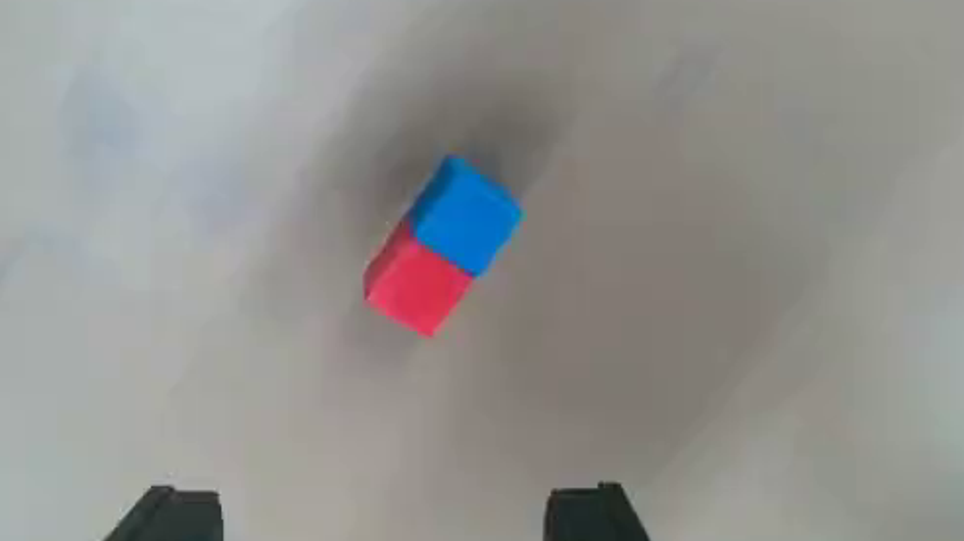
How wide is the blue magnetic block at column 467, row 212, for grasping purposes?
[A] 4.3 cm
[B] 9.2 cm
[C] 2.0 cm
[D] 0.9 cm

A

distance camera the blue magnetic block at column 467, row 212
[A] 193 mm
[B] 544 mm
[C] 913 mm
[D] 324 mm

D

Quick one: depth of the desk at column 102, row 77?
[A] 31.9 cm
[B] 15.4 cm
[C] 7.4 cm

A

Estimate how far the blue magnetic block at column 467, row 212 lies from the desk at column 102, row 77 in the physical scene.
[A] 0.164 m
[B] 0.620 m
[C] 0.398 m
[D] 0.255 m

A

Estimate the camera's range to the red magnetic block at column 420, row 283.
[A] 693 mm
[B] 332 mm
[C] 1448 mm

B

